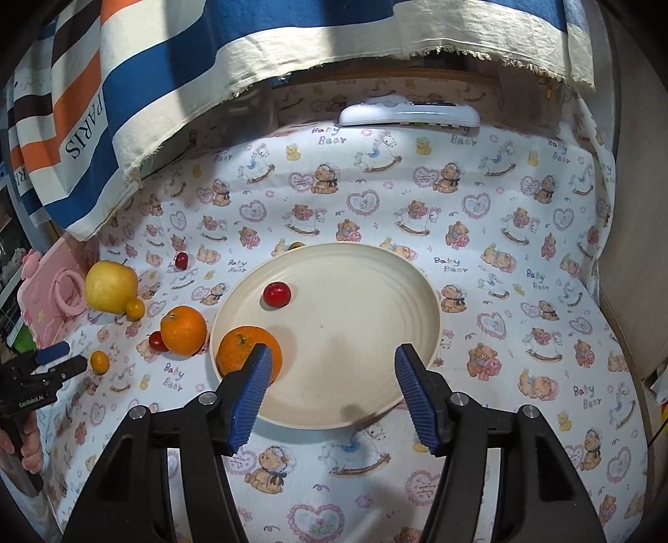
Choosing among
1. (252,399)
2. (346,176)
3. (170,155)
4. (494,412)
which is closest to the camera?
(494,412)

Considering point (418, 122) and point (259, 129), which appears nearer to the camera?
point (418, 122)

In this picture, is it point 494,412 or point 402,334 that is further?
point 402,334

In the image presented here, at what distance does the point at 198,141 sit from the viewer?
347 millimetres

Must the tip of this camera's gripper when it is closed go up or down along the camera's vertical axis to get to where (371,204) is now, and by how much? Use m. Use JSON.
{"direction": "up", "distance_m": 0.122}

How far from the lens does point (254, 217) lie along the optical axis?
29.9 centimetres

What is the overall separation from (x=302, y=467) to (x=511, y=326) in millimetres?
219

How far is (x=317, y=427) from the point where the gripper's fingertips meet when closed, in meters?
0.052

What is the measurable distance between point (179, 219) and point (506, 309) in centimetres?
42.7

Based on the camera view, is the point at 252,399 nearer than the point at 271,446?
Yes

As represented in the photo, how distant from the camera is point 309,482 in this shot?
0.130 metres

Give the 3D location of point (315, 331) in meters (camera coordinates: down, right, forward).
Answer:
(0.042, -0.016, 0.219)

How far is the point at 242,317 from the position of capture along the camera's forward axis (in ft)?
0.760

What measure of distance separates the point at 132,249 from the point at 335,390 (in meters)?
0.435

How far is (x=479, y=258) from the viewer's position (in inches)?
10.63

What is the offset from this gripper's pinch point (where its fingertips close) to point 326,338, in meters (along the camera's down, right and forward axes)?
(0.011, -0.008, 0.082)

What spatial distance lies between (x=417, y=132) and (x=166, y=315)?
303mm

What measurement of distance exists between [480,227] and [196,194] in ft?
1.168

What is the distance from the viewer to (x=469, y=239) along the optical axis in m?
0.272

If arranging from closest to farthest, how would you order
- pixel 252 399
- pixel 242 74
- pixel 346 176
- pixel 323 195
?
pixel 252 399
pixel 242 74
pixel 346 176
pixel 323 195

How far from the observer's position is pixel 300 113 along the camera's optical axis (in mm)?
302

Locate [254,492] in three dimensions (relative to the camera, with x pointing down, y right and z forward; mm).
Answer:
(143, -54, 125)

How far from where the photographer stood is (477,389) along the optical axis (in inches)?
6.25

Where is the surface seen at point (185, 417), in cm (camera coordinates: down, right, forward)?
(4.2, -4.6, 6.1)

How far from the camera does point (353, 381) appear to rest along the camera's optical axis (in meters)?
0.180

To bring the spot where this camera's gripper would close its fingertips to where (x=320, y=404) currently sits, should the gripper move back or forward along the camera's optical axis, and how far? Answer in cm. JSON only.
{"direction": "forward", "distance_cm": 4.0}

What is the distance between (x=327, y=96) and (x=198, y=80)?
0.612 feet
